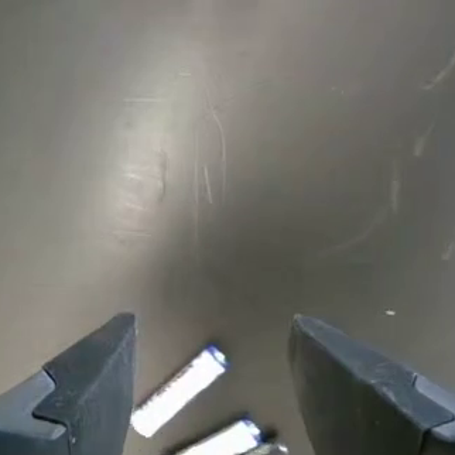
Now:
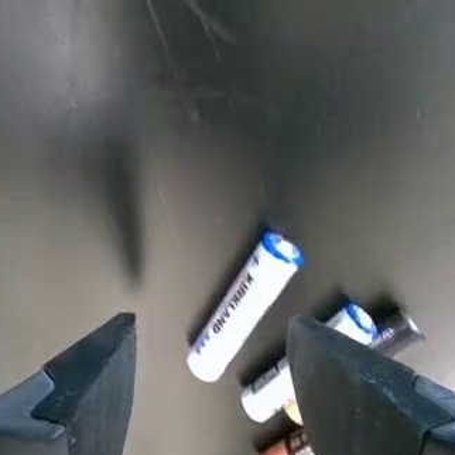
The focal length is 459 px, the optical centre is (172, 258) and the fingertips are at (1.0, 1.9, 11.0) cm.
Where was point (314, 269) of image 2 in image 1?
[233, 379]
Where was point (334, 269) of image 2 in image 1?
[245, 389]
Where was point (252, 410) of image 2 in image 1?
out of view
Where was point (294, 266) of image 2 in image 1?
[222, 369]
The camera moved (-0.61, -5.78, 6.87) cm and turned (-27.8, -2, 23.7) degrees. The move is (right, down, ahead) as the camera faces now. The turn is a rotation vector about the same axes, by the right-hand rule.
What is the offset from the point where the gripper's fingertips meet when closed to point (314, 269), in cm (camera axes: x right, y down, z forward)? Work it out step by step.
In image 1: (233, 379)
Lens distortion: small
Without the rotation = (233, 379) rotated by (27.8, 2, -23.7) degrees = (247, 119)
Parallax in y = 119 - 269 = -150 px
Pixels from centre = 119 - 258 = -139 px
Depth = (focal length · move down - pixels from centre · move ahead) / parallax = (459 · (-5.78) - (-139) · 6.87) / (-150) = (-2653.02 - (-954.93)) / (-150) = -1698.09 / (-150) = 11.3 cm
Right of the camera = (x - centre x) · depth / focal length = (314 - 172) · 11.3 / 459 = 3.5 cm
Down from the camera = (y - centre y) · depth / focal length = (269 - 258) · 11.3 / 459 = 0.3 cm
From the fingertips = (right, down, depth) - fingertips = (3.5, 0.3, 11.3) - (1.0, 1.9, 11.0) = (2.5, -1.6, 0.3) cm
Between the fingers? maybe
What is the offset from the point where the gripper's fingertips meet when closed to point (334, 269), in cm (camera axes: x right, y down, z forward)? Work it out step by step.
In image 1: (245, 389)
Lens distortion: small
Without the rotation = (245, 389) rotated by (27.8, 2, -23.7) degrees = (262, 124)
Parallax in y = 124 - 269 = -145 px
Pixels from centre = 124 - 258 = -134 px
Depth = (focal length · move down - pixels from centre · move ahead) / parallax = (459 · (-5.78) - (-134) · 6.87) / (-145) = (-2653.02 - (-920.58)) / (-145) = -1732.44 / (-145) = 11.9 cm
Right of the camera = (x - centre x) · depth / focal length = (334 - 172) · 11.9 / 459 = 4.2 cm
Down from the camera = (y - centre y) · depth / focal length = (269 - 258) · 11.9 / 459 = 0.3 cm
From the fingertips = (right, down, depth) - fingertips = (4.2, 0.3, 11.9) - (1.0, 1.9, 11.0) = (3.2, -1.6, 0.9) cm
Between the fingers? maybe
